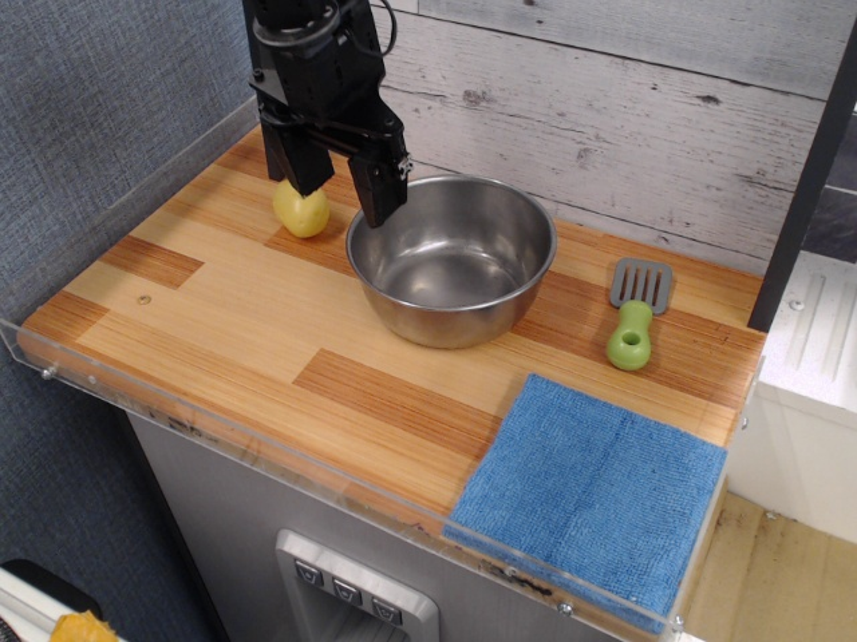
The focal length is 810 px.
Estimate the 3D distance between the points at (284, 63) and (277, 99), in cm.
3.2
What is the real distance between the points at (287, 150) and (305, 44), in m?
0.082
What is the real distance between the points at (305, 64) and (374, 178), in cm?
6.2
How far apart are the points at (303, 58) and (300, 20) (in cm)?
1.6
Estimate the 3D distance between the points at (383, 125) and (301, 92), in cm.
4.4
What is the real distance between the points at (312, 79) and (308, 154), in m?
0.077
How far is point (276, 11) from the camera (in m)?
0.359
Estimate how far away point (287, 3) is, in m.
0.355
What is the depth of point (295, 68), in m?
0.380
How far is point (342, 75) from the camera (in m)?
0.390
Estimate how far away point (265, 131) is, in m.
0.434
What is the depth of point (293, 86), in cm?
39.1
